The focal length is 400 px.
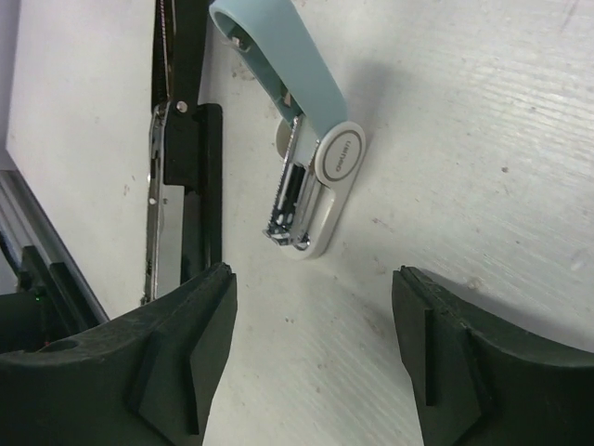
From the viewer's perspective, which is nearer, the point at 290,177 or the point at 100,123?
the point at 290,177

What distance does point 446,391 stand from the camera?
0.091 m

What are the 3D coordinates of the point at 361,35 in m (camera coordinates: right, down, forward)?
(0.027, -0.077, 0.163)

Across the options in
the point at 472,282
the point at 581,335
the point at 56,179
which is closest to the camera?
the point at 581,335

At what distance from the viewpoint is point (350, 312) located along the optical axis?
0.169 m

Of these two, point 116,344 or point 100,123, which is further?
point 100,123

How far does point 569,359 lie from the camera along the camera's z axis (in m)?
0.061

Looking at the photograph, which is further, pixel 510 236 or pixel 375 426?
pixel 375 426

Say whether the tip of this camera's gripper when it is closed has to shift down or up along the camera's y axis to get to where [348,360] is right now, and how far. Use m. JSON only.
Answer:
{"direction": "down", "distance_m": 0.040}

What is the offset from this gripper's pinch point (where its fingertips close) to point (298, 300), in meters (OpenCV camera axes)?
(-0.006, 0.018, 0.040)

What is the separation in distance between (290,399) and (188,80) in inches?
6.79

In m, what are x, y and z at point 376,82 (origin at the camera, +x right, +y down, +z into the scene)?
(0.032, -0.056, 0.158)

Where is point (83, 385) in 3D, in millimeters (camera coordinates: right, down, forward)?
(-30, 23, 58)

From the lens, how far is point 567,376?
0.046 m

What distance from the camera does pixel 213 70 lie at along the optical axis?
9.25 inches

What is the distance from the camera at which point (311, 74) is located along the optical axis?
127 mm

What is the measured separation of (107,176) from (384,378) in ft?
0.929

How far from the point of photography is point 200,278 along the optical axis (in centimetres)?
12.7

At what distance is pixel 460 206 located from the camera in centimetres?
13.5

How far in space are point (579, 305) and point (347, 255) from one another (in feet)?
0.278

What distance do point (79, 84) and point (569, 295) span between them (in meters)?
0.416

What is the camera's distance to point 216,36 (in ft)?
0.762

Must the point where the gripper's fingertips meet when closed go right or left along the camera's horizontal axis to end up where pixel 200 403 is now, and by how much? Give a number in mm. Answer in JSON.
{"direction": "left", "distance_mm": 33}

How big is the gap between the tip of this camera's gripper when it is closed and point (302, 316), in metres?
0.047

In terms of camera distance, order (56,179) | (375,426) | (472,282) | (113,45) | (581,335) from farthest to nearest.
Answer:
(56,179)
(113,45)
(375,426)
(472,282)
(581,335)

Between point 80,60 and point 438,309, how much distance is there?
0.405m

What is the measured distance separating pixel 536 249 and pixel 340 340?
0.288 ft
